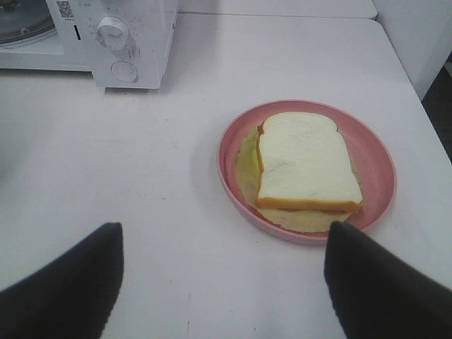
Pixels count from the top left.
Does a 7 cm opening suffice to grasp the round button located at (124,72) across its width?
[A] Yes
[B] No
[A] Yes

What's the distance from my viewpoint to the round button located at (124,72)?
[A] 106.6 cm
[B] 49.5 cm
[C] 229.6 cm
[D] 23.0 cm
[B] 49.5 cm

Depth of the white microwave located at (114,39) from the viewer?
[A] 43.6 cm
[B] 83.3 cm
[A] 43.6 cm

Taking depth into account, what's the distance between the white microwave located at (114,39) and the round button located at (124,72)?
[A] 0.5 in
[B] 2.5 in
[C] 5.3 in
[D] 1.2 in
[B] 2.5 in

